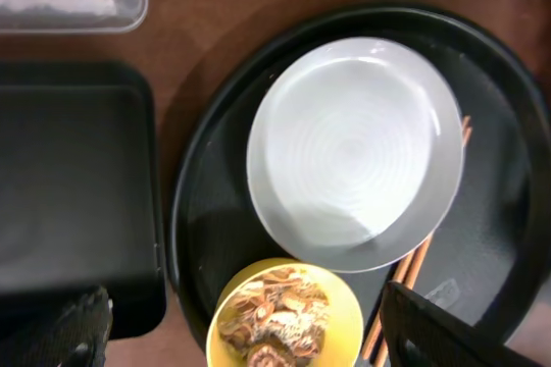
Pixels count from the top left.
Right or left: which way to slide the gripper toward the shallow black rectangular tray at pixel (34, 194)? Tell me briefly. The shallow black rectangular tray at pixel (34, 194)? left.
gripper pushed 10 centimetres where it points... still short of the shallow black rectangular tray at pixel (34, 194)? Yes.
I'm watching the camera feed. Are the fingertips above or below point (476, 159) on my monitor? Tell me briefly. In the photo, the fingertips are below point (476, 159).
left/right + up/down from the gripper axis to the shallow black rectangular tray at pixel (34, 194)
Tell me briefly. Shift 15.5 centimetres left and 3.9 centimetres down.
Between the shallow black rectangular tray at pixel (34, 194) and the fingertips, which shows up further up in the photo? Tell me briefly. The shallow black rectangular tray at pixel (34, 194) is further up in the photo.
